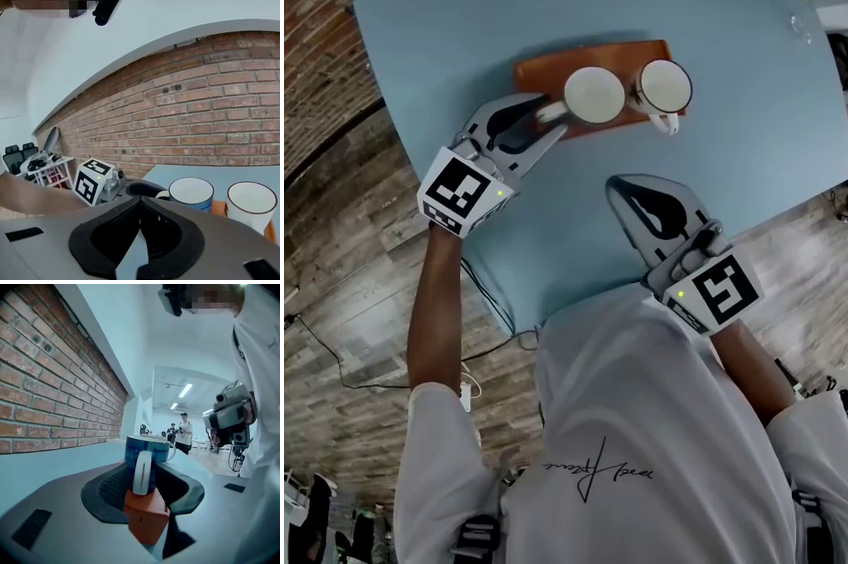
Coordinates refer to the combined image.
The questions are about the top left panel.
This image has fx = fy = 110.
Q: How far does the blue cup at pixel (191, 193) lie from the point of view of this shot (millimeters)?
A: 163 mm
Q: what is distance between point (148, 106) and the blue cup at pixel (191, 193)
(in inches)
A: 23 in
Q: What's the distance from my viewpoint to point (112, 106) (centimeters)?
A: 81 cm
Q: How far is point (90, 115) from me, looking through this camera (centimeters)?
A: 97 cm
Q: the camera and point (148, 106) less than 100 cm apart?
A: yes
